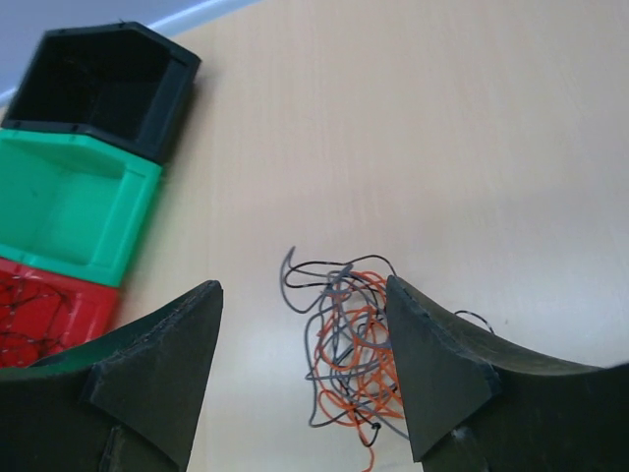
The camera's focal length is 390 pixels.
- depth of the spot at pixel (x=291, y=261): 320 millimetres
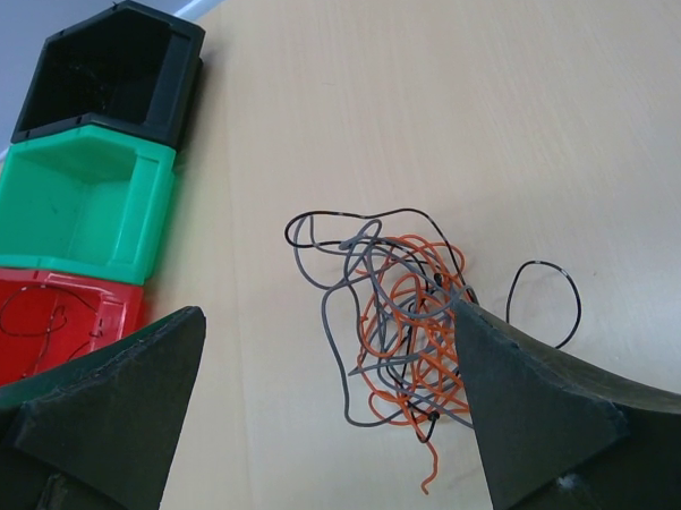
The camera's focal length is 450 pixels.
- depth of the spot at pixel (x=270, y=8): 407 millimetres
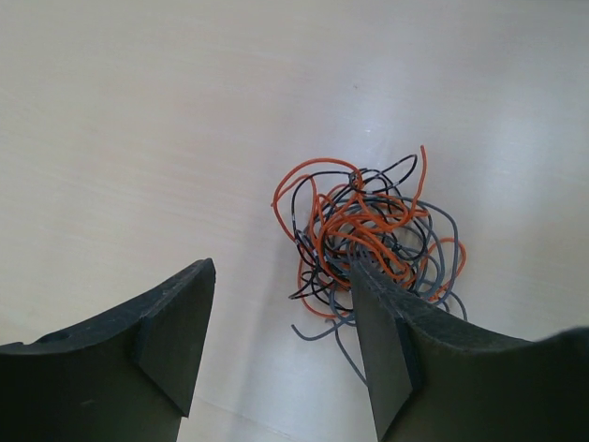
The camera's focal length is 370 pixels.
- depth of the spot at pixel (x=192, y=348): 123 millimetres
